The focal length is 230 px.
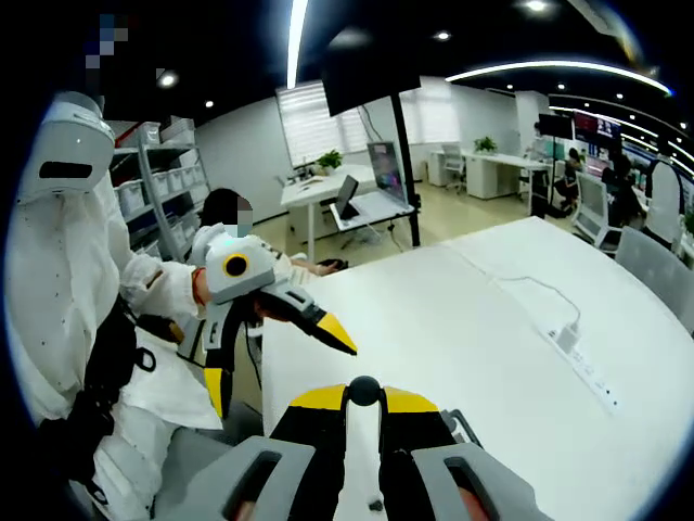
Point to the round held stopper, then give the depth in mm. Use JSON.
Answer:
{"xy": [364, 391], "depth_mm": 110}

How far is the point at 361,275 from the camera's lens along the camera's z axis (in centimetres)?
66.1

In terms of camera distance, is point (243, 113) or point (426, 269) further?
point (243, 113)

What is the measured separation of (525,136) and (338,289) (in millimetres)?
6386

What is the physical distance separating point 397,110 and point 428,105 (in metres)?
4.508

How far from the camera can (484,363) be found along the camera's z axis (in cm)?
35.5

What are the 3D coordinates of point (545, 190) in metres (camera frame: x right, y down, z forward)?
(3.097, -1.444, 2.659)

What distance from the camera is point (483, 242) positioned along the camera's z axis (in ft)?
2.312

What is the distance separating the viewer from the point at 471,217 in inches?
110.71

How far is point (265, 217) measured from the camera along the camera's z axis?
4.161 m

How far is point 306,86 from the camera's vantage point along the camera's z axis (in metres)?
3.109

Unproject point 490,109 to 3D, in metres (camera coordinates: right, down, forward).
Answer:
(3.264, -4.169, 3.832)

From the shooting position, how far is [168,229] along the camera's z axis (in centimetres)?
141.7

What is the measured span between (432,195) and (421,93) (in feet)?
7.895

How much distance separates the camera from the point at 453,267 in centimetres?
61.7

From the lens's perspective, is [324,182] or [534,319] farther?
[324,182]

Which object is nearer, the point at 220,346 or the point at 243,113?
the point at 220,346

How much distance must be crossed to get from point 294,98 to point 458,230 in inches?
145.65
